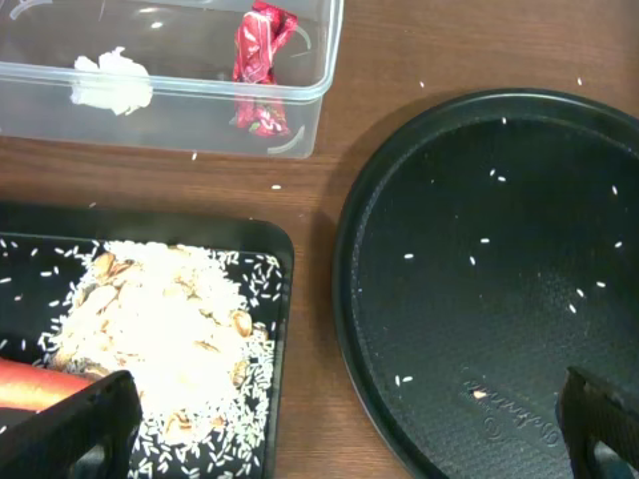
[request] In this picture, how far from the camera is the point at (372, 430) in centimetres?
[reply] Around 29.2 centimeters.
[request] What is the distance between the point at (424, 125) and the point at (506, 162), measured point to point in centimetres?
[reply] Around 8.1 centimeters.
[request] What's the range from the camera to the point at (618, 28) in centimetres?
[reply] Around 44.0 centimeters.
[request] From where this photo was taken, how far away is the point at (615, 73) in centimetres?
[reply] Around 41.7 centimeters.
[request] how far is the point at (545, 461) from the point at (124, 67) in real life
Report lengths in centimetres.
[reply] Around 42.5 centimeters.
